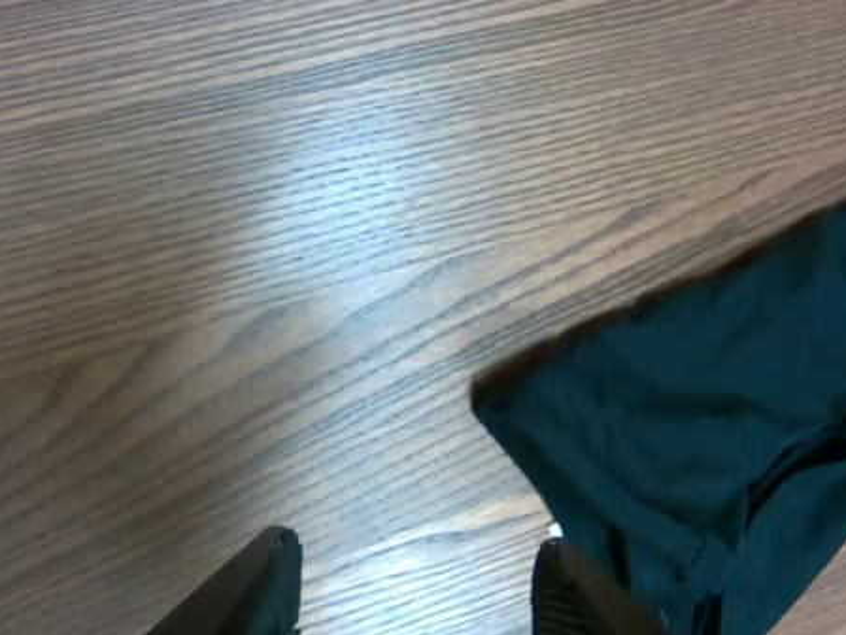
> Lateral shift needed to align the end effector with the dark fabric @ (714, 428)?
right: 14.8 centimetres
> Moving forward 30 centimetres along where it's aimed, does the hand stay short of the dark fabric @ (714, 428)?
no
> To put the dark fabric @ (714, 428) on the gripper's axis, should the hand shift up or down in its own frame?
down
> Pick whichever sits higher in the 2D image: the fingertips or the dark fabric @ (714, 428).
the dark fabric @ (714, 428)
